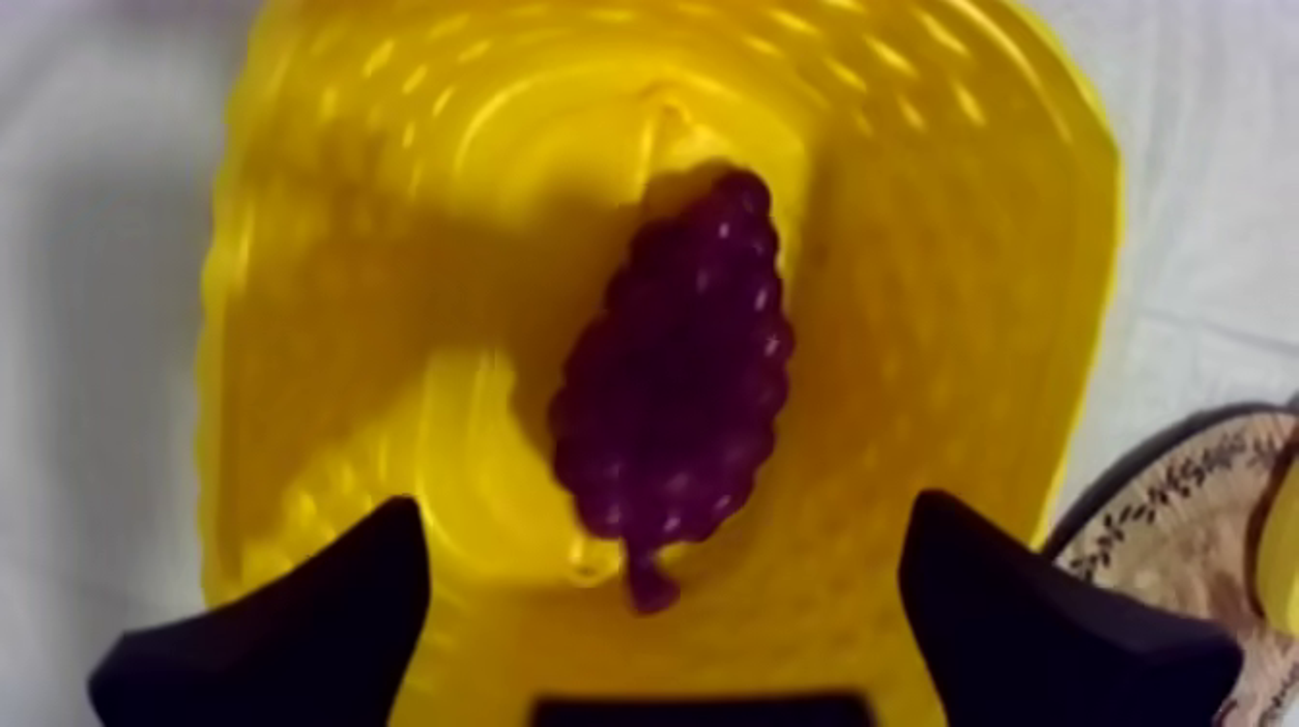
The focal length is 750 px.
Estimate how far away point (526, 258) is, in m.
0.24
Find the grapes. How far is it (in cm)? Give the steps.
Pixel: (675, 397)
Edges: (604, 537), (770, 203)
Apparent size = √((770 - 604)² + (537 - 203)²) = 373 px
True size ≈ 12.2 cm
Depth = focal length · true size / apparent size = 750 · 12.2 / 373 = 24.5 cm
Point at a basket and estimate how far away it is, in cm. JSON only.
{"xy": [348, 232], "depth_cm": 18.5}
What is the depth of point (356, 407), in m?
0.21
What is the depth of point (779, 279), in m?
0.24
